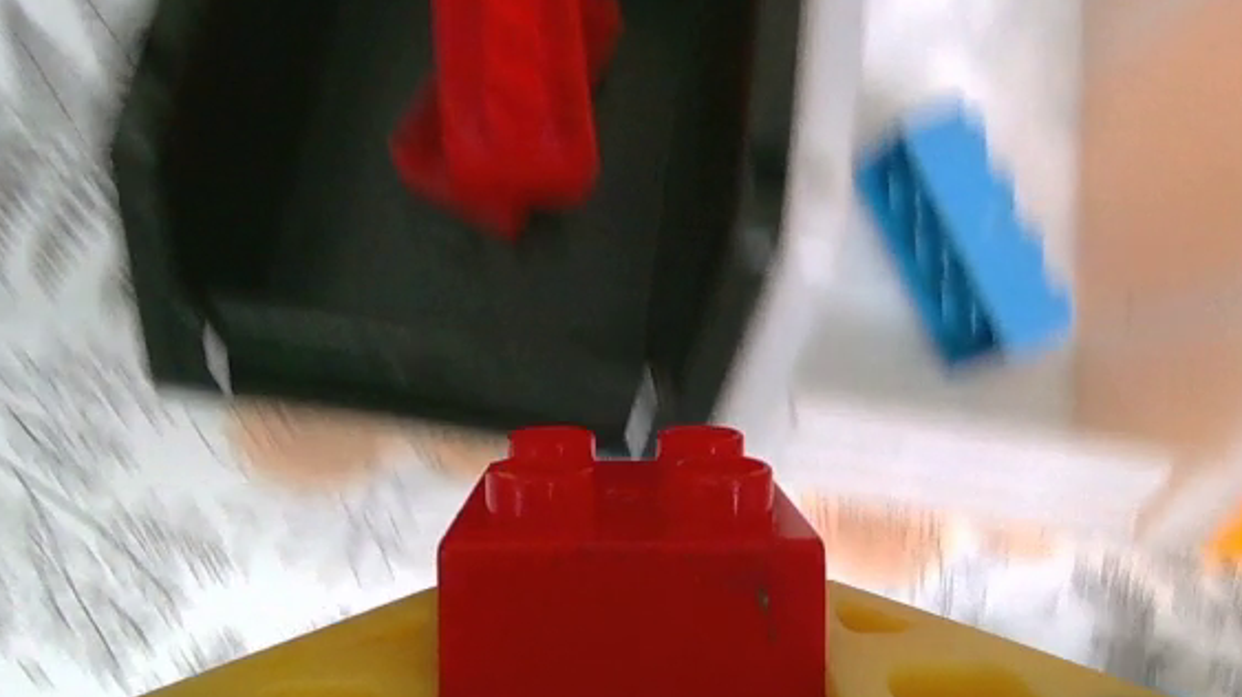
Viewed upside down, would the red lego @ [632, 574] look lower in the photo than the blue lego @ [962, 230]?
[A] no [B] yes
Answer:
[A] no
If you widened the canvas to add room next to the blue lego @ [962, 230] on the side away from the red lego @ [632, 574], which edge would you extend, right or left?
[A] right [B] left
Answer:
[A] right
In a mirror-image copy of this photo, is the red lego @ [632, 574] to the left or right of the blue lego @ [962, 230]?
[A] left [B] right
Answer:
[B] right
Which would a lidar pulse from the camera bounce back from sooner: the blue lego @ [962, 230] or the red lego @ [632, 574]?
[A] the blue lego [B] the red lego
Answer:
[B] the red lego
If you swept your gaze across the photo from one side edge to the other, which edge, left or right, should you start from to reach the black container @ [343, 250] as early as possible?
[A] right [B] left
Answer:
[B] left
